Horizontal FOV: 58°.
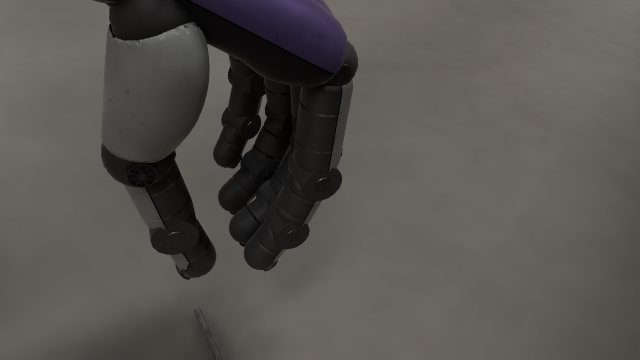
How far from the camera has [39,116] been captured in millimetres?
753

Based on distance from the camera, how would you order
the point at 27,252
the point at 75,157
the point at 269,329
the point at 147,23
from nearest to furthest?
the point at 147,23 → the point at 269,329 → the point at 27,252 → the point at 75,157

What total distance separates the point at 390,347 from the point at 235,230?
20.5 centimetres

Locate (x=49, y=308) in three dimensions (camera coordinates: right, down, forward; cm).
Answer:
(-23.9, 11.3, 51.1)

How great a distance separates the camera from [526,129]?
2.995 feet

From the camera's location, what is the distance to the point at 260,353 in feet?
1.652

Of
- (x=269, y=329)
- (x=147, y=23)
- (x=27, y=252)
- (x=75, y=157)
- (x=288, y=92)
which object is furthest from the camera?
(x=75, y=157)

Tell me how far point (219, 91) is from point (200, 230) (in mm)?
536

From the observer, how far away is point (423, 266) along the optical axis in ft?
2.042

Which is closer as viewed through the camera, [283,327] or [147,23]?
[147,23]

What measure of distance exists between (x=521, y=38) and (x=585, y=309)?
80.1 cm

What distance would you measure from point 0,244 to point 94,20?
1.896ft

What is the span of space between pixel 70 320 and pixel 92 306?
22mm

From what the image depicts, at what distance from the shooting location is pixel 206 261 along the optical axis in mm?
380

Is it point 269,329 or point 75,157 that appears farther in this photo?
point 75,157

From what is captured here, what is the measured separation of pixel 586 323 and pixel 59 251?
0.531 meters

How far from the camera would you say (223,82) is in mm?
899

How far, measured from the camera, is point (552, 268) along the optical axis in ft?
2.131

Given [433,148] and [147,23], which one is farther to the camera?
[433,148]

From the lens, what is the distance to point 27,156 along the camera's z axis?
682 mm

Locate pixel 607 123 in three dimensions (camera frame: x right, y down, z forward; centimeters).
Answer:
(48.2, -9.5, 97.1)

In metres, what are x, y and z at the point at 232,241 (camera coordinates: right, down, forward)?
(-0.093, 0.065, 0.613)

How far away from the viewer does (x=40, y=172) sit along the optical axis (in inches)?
26.03
